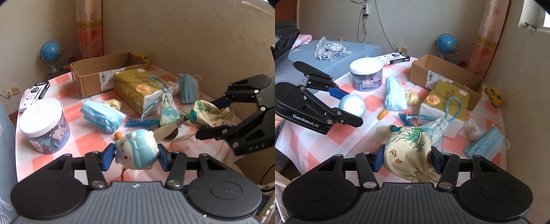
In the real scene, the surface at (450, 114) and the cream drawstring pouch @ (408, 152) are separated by 144 millimetres, point to point.
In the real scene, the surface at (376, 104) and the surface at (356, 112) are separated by 141 millimetres, point to point.
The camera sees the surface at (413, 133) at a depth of 139 millimetres.
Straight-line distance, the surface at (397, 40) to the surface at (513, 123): 1459 millimetres.
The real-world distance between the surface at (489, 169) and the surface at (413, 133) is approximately 88 millimetres.
